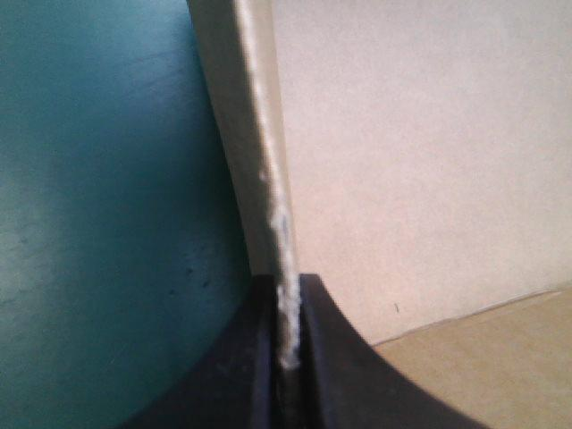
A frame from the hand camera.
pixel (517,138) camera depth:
211 millimetres
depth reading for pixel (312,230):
187 millimetres
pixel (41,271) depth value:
195 millimetres
